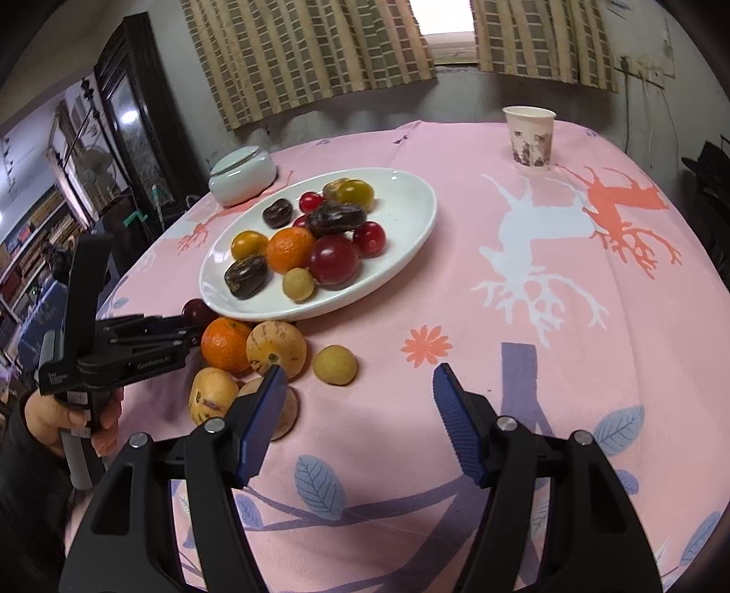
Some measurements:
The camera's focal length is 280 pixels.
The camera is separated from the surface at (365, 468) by 13.6 cm.
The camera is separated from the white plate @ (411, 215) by 27.3 cm.
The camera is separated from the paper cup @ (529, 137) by 26.1 cm.
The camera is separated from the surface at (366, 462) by 13.8 cm.
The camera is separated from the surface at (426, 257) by 23.9 cm.
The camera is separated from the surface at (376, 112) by 89.0 cm.
